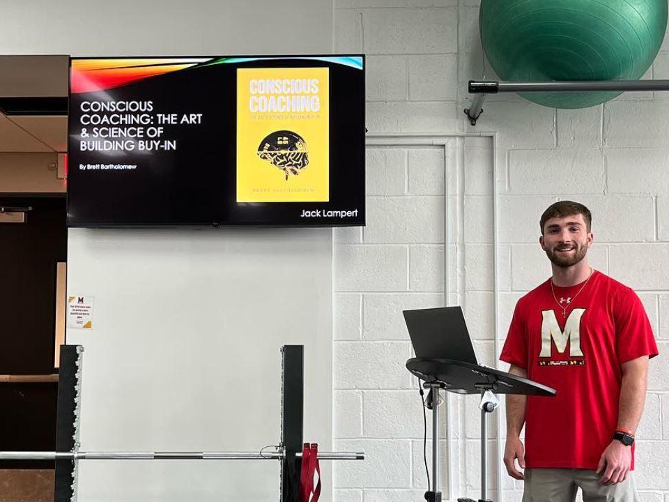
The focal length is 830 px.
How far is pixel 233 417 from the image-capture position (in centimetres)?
344

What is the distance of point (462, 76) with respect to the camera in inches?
139

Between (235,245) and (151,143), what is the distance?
1.79 ft

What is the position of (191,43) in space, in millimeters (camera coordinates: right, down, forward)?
(-618, -900, 3586)

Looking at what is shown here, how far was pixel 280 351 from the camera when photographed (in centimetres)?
342

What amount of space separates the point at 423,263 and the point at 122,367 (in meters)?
1.34

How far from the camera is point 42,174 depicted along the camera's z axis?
616cm

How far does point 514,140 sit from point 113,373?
1.95m

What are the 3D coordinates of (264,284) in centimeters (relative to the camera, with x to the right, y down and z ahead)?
(-29, 14, 348)

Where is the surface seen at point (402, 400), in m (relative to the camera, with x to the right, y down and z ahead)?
(0.28, 0.62, 3.42)

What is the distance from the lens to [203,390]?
3.45 m

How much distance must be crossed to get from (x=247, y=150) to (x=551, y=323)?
143 cm

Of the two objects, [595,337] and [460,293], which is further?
[460,293]

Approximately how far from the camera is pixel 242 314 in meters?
3.47

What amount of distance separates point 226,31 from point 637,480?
254cm

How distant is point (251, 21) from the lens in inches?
141

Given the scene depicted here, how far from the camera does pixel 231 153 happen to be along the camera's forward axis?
3424 mm

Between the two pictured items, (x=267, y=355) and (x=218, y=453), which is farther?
(x=267, y=355)

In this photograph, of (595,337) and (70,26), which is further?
(70,26)

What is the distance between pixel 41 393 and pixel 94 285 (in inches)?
121

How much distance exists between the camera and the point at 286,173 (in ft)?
11.2
